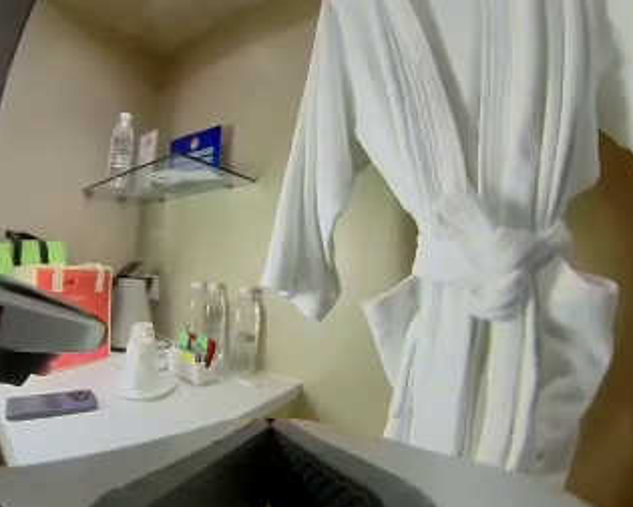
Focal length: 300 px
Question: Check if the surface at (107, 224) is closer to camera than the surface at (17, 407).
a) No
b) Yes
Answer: a) No

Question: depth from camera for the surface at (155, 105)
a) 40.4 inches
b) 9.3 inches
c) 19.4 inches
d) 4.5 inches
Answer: a) 40.4 inches

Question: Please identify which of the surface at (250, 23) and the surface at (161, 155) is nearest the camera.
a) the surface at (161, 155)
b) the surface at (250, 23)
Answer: b) the surface at (250, 23)

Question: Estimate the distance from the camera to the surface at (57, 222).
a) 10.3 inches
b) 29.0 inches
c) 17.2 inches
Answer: b) 29.0 inches

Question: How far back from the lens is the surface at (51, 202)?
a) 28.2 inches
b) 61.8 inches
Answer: a) 28.2 inches

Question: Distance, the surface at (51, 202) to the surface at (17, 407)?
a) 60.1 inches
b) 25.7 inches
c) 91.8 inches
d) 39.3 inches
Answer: b) 25.7 inches

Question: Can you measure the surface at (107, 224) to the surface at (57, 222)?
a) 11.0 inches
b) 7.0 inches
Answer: b) 7.0 inches

